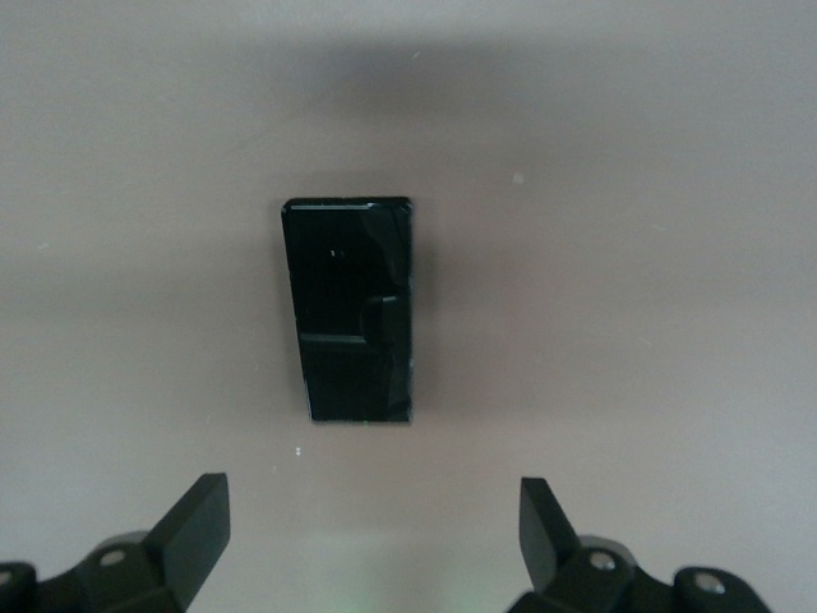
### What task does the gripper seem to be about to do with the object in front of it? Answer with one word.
Grasping

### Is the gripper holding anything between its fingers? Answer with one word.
No

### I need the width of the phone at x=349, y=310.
7.1 cm

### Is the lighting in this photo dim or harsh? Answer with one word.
Dim

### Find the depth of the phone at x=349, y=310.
30.0 cm

